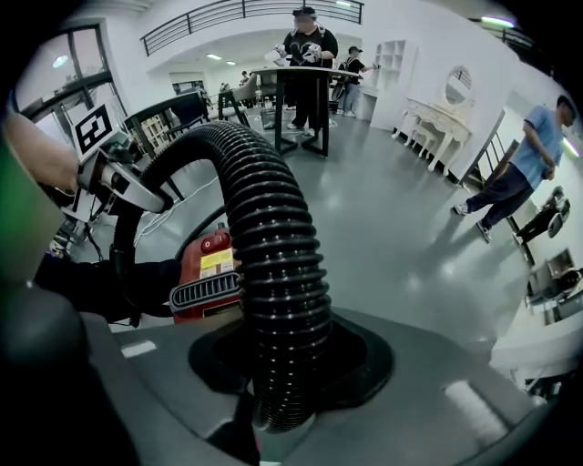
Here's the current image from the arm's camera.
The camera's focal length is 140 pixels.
**Question:** How far off is pixel [407, 288] from whoever took this picture? In centimeters, please.
**Answer:** 56.5 centimeters

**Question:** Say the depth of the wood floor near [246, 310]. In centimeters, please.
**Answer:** not in this picture

**Question:** In terms of distance from the camera, by what margin does the glossy grey floor near [401, 218] exceed pixel [389, 303]? In centimeters, please.
**Answer:** 27.1 centimeters

**Question:** Quick check: how far is pixel [292, 111] from pixel [374, 271]? In centimeters, please.
**Answer:** 365.7 centimeters

